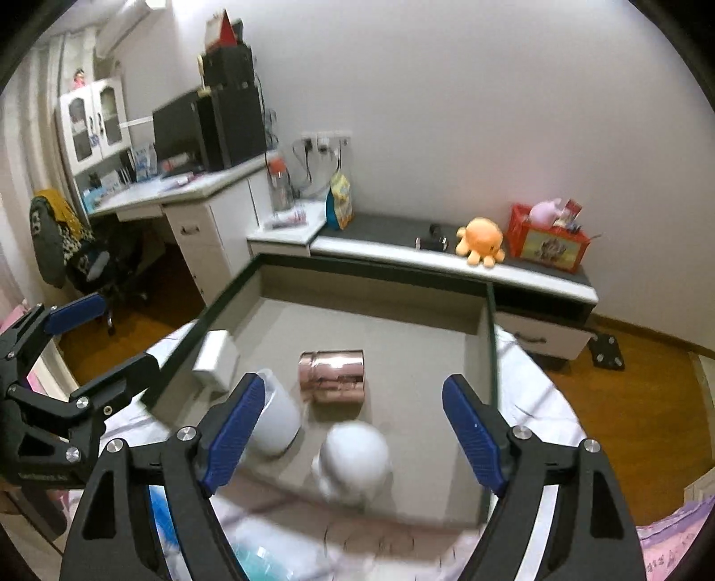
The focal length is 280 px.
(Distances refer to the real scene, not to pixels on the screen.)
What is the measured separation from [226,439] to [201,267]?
48.57 inches

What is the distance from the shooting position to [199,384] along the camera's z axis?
0.808ft

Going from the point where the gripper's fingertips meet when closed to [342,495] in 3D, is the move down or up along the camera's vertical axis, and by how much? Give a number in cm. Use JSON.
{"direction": "down", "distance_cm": 7.4}

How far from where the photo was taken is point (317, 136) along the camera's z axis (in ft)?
3.542

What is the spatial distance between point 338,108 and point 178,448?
1.275 meters

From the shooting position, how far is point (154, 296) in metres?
1.569

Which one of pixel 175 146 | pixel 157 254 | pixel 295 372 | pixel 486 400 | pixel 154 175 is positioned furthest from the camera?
pixel 157 254

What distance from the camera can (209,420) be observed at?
0.078 m

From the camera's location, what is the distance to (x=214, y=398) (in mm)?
239

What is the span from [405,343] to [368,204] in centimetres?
109.9

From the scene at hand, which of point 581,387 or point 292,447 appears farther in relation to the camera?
point 581,387

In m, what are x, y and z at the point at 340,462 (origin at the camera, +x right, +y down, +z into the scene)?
(-0.006, 0.089, 0.141)

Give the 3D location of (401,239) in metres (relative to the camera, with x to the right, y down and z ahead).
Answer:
(0.199, -0.268, 1.065)

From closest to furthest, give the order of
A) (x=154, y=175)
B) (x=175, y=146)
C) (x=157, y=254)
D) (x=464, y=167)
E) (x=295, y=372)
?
(x=295, y=372) → (x=464, y=167) → (x=175, y=146) → (x=154, y=175) → (x=157, y=254)

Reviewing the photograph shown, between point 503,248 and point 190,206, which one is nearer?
point 190,206

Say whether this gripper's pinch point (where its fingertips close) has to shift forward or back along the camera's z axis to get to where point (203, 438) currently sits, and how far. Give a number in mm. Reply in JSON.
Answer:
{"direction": "back", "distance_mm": 60}

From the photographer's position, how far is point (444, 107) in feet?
2.747

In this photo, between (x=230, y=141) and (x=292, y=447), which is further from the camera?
(x=230, y=141)

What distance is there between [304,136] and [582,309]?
142.5 centimetres

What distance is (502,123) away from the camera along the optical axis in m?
0.790

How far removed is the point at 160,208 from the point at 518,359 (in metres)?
1.304

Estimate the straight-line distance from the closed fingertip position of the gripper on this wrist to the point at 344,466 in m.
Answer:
0.057

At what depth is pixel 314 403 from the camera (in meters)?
0.235

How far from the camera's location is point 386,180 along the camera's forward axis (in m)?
1.139

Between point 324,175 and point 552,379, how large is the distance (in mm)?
1405

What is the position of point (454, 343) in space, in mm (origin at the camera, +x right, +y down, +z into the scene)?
(109, 39, 278)

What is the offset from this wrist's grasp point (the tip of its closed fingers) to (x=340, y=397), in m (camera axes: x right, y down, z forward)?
(-0.011, 0.037, 0.084)
